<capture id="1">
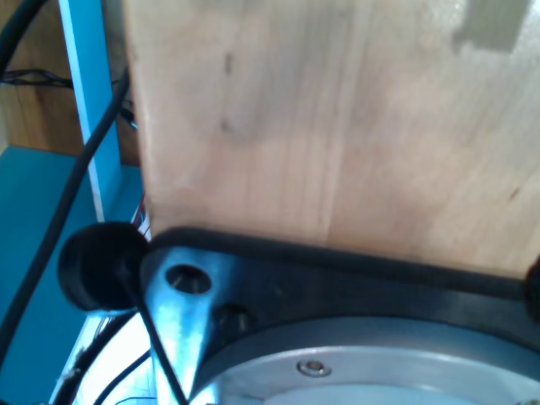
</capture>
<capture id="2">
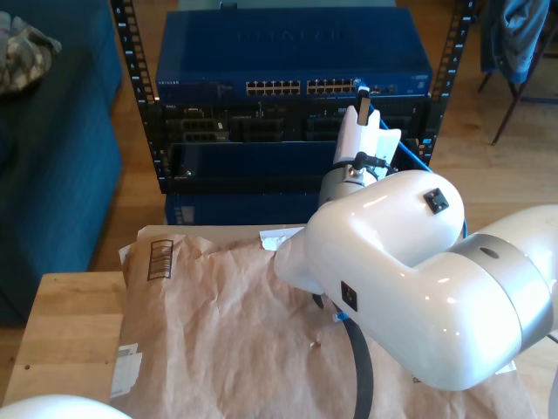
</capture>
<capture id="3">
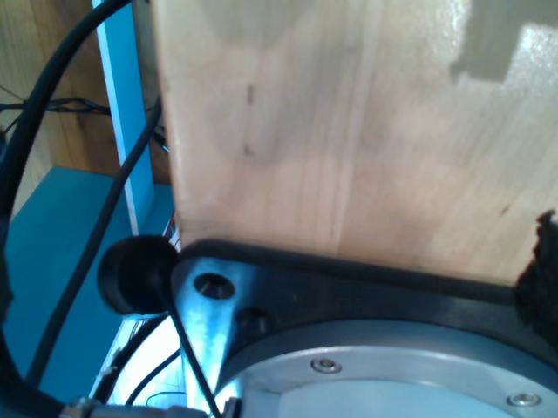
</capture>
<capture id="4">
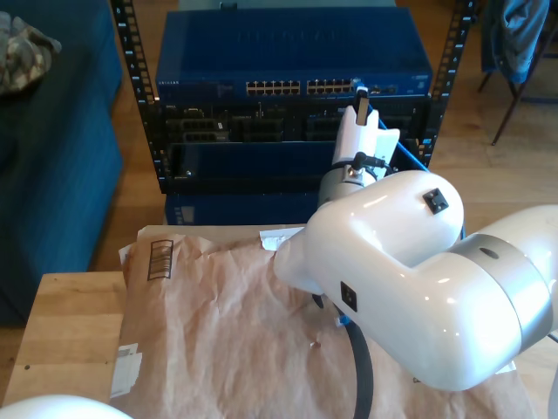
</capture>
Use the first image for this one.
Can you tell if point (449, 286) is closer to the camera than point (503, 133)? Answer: No
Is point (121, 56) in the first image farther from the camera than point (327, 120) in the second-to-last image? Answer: Yes
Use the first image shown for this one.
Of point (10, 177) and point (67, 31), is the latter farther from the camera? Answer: No
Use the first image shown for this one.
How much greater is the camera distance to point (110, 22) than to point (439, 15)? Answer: 105.8 centimetres
